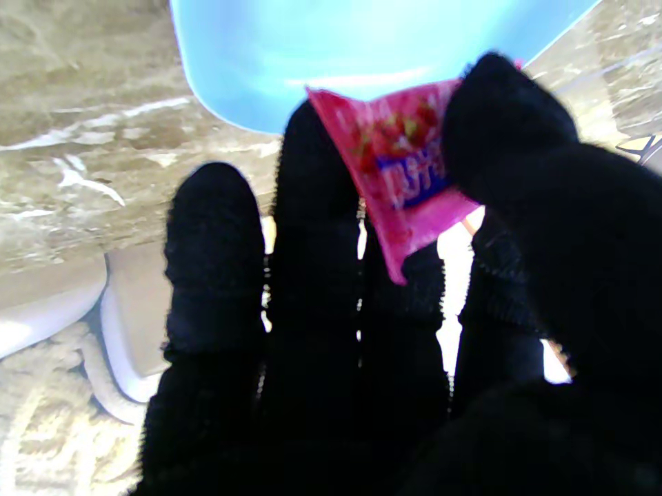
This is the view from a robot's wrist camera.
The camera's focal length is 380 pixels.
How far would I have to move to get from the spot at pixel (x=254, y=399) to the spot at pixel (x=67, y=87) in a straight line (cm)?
Roughly 12.1cm.
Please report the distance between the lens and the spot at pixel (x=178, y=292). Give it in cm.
Roughly 8.8cm.
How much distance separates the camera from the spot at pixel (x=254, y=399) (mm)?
Roughly 92mm.
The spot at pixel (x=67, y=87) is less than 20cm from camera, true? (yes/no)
Yes.
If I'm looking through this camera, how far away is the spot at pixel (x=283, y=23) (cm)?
Roughly 11.8cm.
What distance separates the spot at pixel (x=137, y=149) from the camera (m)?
Roughly 0.184m.
